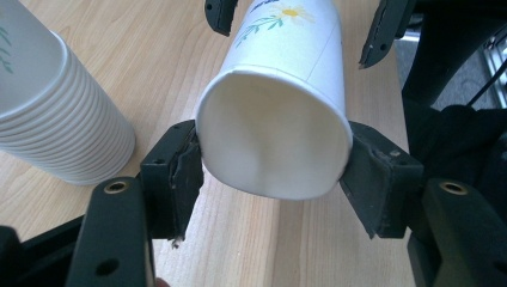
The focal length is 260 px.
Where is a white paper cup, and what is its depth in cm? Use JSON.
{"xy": [273, 128], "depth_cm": 8.8}
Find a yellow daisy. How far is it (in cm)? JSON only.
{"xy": [300, 12], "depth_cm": 9.6}
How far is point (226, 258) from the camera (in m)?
0.189
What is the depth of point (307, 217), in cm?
20.3
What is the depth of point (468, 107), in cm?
32.9
